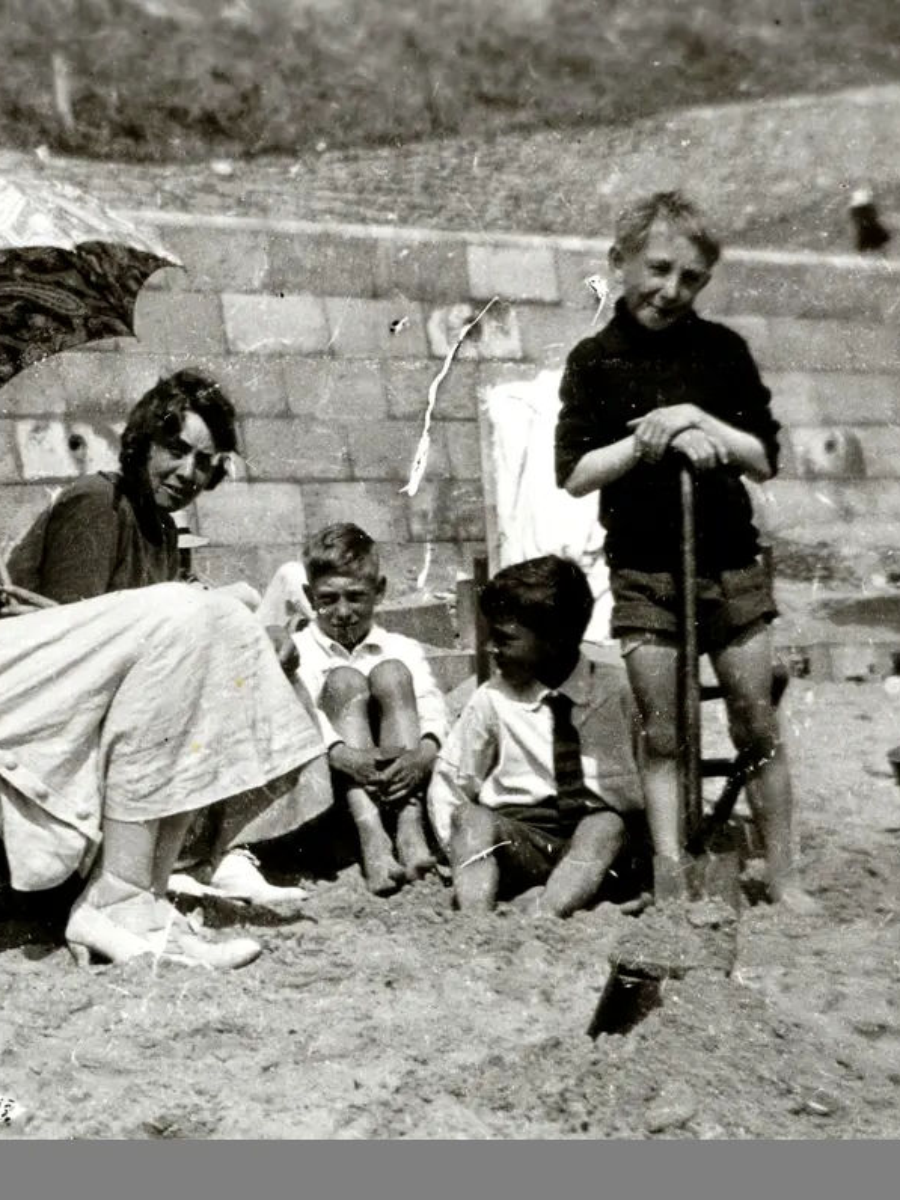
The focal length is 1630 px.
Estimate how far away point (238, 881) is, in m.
4.000
